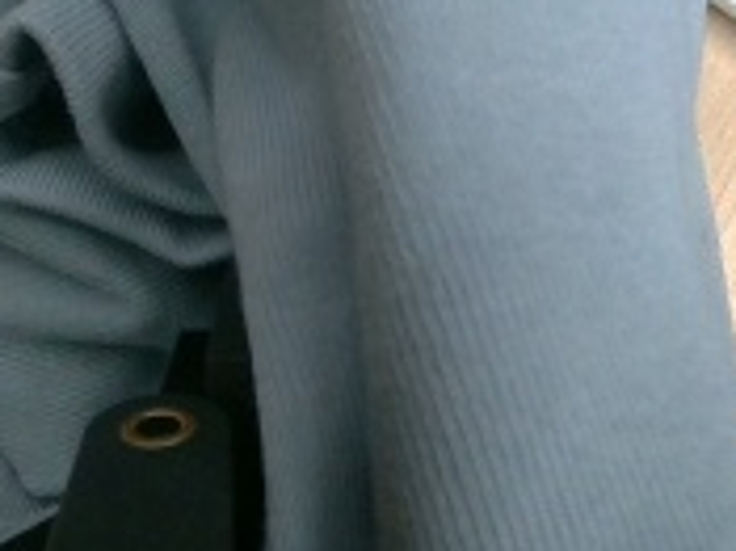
**Question:** Camera-to-spot at pixel (262, 124) range? No need to be exact. Say it as you would aloud.
**Answer:** seventy-six millimetres

**Question:** How far back from the lens is the spot at pixel (620, 90)? No need to be exact. Say it as you would aloud.
**Answer:** sixty-seven millimetres

**Question:** Let me know whether the spot at pixel (725, 456) is farther from the camera than 100 millimetres.
**Answer:** no

**Question:** Give me the range from the camera to the spot at pixel (632, 182). No need to be exact. Say it as you would aloud.
**Answer:** sixty-six millimetres

**Question:** Would you say the spot at pixel (69, 229) or the spot at pixel (271, 410) is farther from the camera?
**Answer:** the spot at pixel (69, 229)

